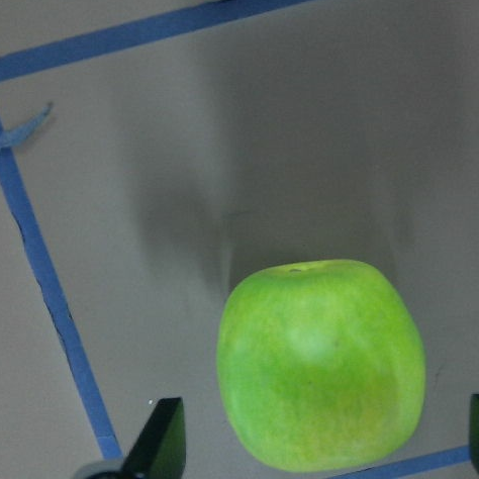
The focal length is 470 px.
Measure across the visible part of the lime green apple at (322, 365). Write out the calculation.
Actual size ≈ 7.8 cm
Edge pixels: (219, 377), (423, 354)
Apparent size = √((423 - 219)² + (377 - 354)²) = 205 px
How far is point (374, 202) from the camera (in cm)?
21.4
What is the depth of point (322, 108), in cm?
20.4
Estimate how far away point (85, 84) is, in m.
0.197
